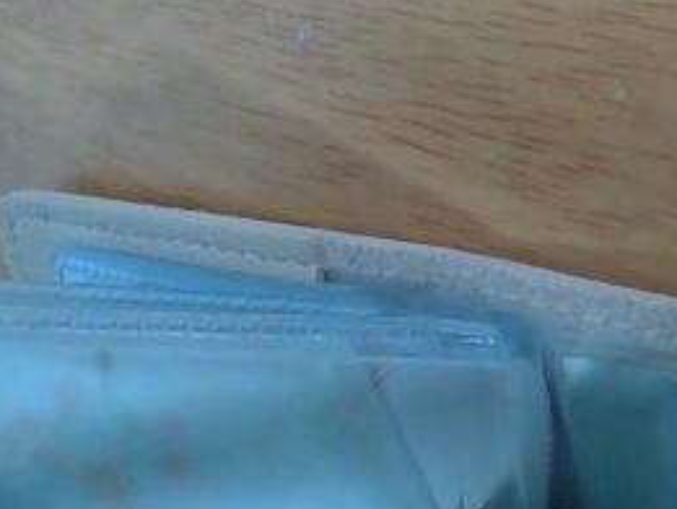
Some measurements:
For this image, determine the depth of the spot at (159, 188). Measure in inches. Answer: 4.9in.
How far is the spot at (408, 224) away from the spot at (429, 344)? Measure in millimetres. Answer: 13mm.
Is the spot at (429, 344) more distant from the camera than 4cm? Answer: Yes.
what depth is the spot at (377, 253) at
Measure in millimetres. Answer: 101mm.
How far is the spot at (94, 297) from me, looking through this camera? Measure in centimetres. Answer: 10.9cm.
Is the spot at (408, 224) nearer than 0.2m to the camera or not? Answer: Yes.
